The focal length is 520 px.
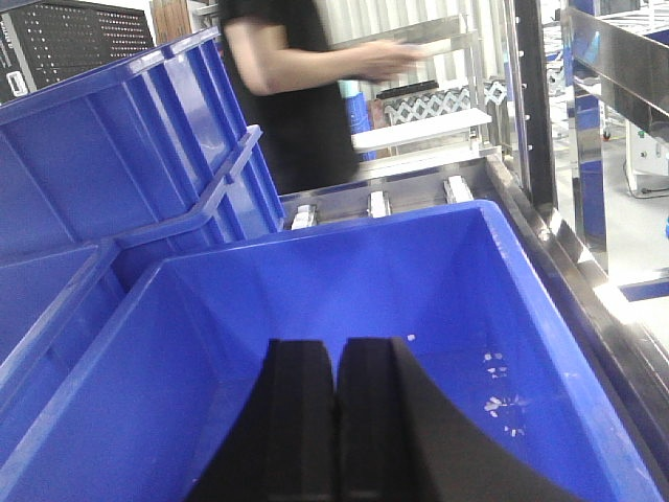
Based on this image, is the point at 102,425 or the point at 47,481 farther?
the point at 102,425

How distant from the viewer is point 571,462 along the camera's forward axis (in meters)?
0.30

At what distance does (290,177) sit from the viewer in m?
1.26

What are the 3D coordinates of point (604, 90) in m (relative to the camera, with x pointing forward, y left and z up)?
(0.710, -0.366, 0.200)

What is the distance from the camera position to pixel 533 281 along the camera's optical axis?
36.6cm

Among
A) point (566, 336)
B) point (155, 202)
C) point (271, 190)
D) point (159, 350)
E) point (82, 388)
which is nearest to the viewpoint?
point (566, 336)

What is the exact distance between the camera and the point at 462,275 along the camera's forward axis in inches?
20.49

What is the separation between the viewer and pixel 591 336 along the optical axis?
1.664 feet

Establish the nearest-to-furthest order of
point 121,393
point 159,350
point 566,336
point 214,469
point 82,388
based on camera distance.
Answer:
point 214,469 < point 566,336 < point 82,388 < point 121,393 < point 159,350

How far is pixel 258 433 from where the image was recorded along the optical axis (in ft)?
0.28

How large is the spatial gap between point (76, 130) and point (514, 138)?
644 mm

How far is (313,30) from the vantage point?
49.06 inches

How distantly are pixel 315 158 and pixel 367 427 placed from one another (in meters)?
1.20

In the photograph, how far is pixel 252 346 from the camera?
0.58m

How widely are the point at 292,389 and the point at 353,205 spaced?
87.7cm

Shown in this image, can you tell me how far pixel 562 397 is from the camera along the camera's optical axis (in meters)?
0.29

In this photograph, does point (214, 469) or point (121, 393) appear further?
point (121, 393)

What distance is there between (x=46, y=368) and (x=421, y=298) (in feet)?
1.13

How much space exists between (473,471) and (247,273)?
475 millimetres

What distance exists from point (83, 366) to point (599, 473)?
1.140 feet

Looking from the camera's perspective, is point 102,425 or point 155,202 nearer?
point 102,425

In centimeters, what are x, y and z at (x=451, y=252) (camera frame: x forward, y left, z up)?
(51.1, -11.4, -1.5)

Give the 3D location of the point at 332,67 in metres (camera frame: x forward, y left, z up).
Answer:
(1.161, 0.005, 0.381)
